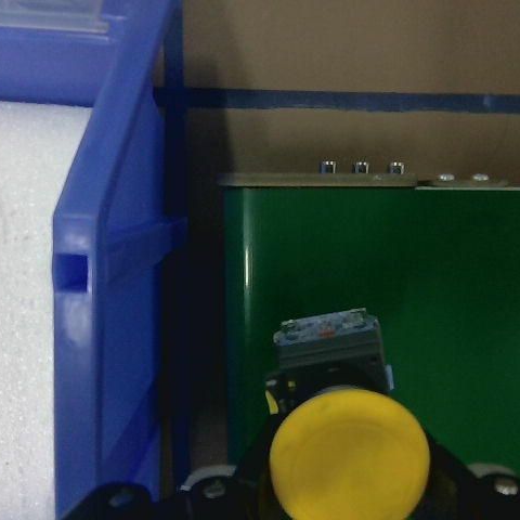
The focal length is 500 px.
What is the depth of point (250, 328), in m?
0.210
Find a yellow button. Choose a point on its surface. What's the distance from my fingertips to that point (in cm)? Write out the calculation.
Where the fingertips would meet: pixel (338, 442), depth ~ 16.0 cm
Yellow button: pixel (351, 452), depth ~ 11.5 cm
Forward = object depth - fingertip depth = 11.5 - 16.0 = -4.5 cm
Right of the fingertips ~ -0.1 cm
Down from the fingertips ~ -1.4 cm
Total distance = sqrt(forward**2 + right**2 + down**2) = sqrt((-4.5)**2 + (-0.1)**2 + (-1.4)**2) = 4.7 cm
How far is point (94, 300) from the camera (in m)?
0.137
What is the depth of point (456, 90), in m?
0.267
